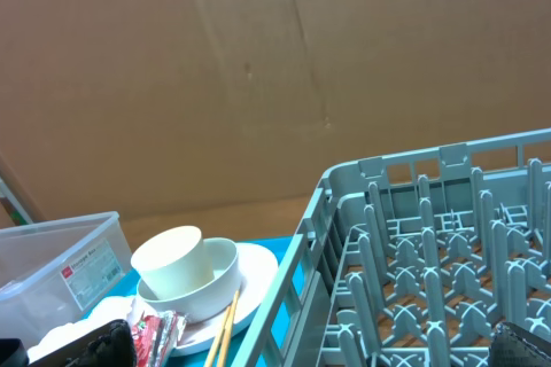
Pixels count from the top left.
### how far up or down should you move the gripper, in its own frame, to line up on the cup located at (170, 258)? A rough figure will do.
It's 0.13 m down in the gripper's frame.

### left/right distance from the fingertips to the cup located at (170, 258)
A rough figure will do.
My estimate is 0.14 m to the left.

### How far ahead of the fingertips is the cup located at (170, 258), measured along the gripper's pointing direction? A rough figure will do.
0.24 m.

